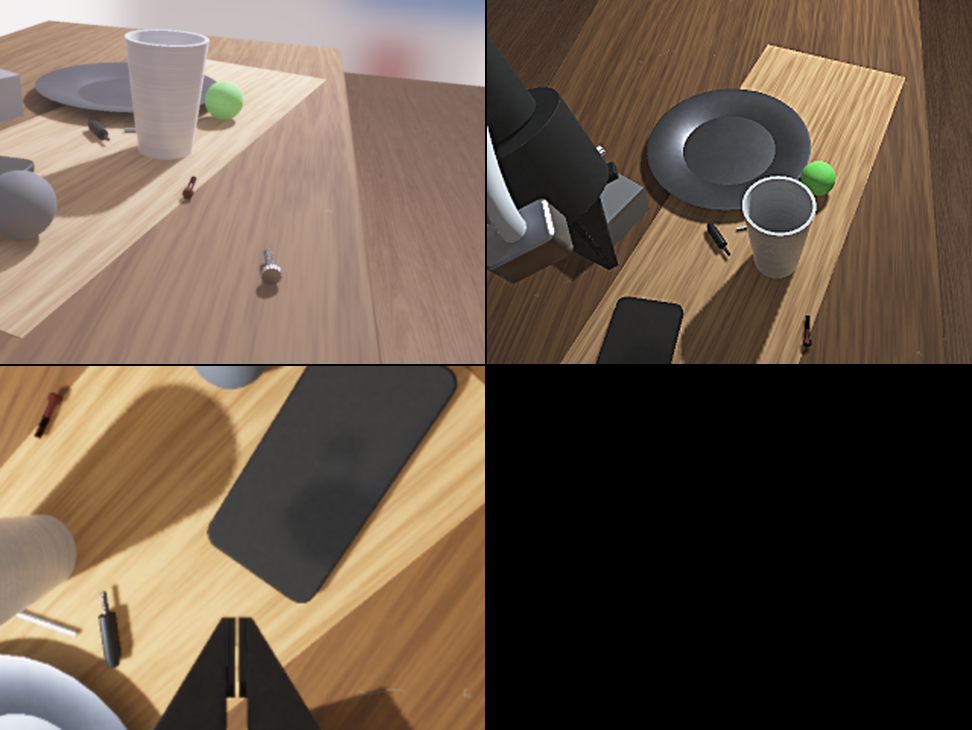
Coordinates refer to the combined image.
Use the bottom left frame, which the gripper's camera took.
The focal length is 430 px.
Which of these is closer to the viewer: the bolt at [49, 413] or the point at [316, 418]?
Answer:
the point at [316, 418]
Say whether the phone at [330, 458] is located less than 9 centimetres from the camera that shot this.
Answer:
no
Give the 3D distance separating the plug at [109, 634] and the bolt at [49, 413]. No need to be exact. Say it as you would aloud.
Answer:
fourteen centimetres
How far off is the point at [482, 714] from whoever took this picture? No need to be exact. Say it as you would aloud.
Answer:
twenty-four centimetres
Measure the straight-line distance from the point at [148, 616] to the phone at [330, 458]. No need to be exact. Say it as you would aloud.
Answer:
fourteen centimetres
